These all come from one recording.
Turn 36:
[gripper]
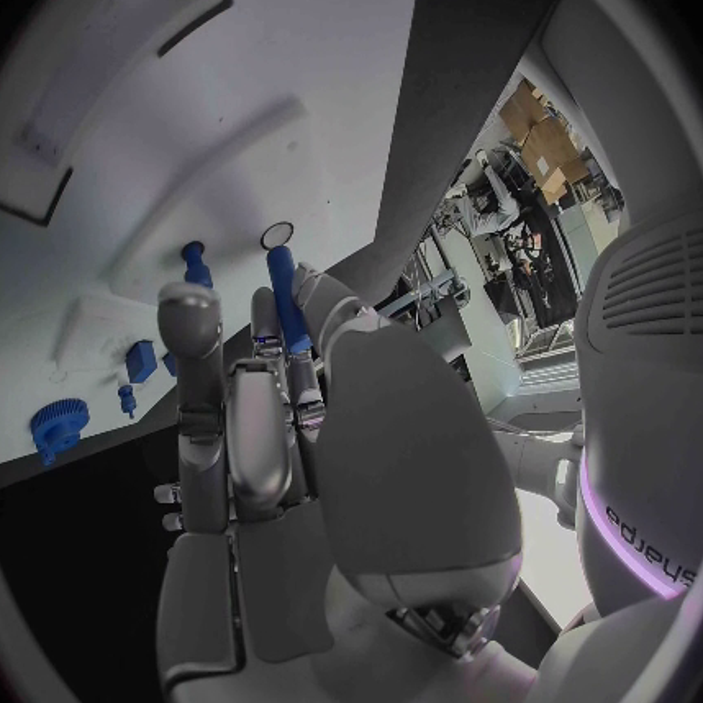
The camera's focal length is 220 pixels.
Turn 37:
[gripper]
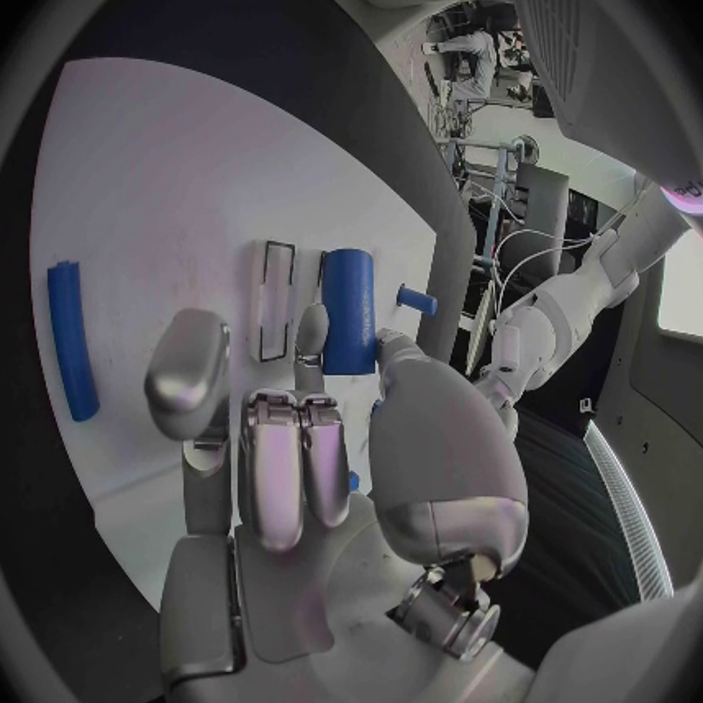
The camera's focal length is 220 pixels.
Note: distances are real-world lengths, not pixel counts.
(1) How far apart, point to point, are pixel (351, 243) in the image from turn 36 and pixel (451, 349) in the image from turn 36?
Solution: Approximately 136.7 cm.
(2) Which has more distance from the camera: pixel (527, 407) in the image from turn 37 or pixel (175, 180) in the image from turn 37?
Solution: Pixel (527, 407) in the image from turn 37.
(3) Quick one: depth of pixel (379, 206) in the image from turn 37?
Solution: Approximately 18.6 cm.
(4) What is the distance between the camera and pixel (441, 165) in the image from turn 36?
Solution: Approximately 16.1 cm.
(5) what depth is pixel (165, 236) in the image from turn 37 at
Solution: Approximately 7.4 cm.
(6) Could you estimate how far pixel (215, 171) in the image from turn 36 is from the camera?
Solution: Approximately 6.6 cm.
